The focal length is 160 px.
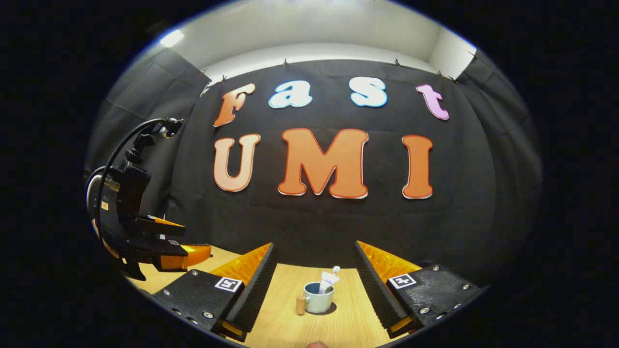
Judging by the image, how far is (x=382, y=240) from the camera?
55.4cm

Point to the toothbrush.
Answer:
(334, 271)

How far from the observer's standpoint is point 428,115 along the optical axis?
55.8 centimetres

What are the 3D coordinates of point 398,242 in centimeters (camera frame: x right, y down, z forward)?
(37.6, 31.1, 53.7)

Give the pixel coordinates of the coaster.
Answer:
(331, 309)

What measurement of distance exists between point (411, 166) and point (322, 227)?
1.547ft

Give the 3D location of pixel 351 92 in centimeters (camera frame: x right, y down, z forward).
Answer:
(21.0, -50.9, 66.9)

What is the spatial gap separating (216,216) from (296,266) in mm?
522

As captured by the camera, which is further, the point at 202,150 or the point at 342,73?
the point at 202,150

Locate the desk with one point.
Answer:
[348, 324]

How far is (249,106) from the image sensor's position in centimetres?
77.8

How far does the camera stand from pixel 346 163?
60.3 cm

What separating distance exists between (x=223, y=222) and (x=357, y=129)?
847mm

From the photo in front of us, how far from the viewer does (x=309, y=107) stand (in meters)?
0.694

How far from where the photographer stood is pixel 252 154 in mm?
708

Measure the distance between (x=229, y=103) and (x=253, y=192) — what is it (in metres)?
0.710

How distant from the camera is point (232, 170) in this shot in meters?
0.731

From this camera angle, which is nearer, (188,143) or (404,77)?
(404,77)

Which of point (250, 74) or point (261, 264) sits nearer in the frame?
point (261, 264)

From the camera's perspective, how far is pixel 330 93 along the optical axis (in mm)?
692
